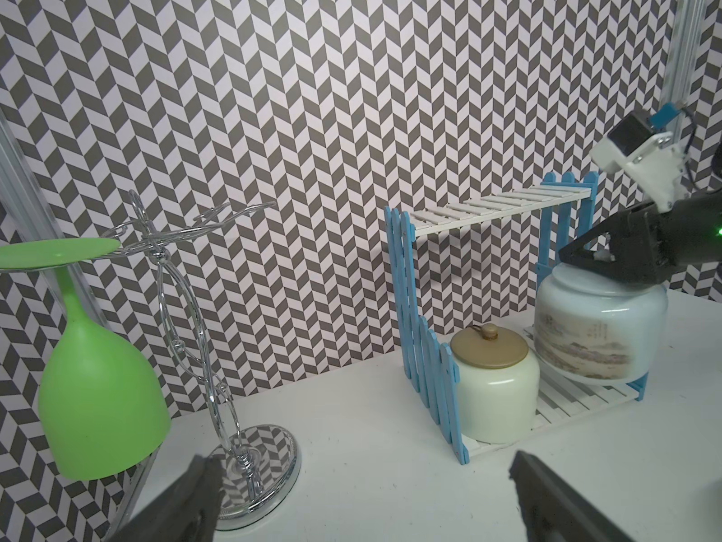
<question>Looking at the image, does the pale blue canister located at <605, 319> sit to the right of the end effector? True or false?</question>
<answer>True.</answer>
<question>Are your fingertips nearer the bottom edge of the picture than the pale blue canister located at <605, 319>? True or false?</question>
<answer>True.</answer>
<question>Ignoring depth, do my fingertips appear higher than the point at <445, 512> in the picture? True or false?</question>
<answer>True.</answer>
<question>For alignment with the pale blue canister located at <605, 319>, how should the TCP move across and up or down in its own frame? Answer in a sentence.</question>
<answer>In gripper coordinates, pointing the fingers straight at the pale blue canister located at <605, 319> calls for a shift of 26.8 cm right and 8.1 cm down.</answer>
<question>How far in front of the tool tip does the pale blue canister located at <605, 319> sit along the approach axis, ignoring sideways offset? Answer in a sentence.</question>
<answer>Moving straight along its axis, the tool tip reaches the level of the pale blue canister located at <605, 319> after 21.1 cm.</answer>
